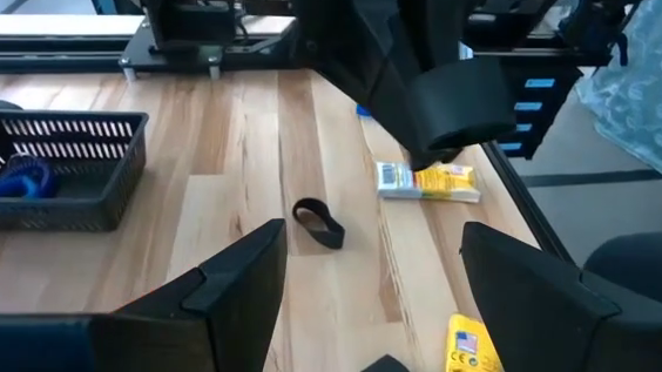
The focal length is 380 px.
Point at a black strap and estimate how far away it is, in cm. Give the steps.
Location: (329, 235)
Endpoints: (299, 200), (342, 245)
Apparent size = sqrt((342 - 299)**2 + (245 - 200)**2) = 62 px
Physical size ~ 5.6 cm
Distance from the camera = focal length * physical size / apparent size = 380 * 5.6 / 62 = 34.3 cm
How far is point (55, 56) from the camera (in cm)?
49.1
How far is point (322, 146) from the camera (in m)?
0.417
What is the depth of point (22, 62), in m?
0.481
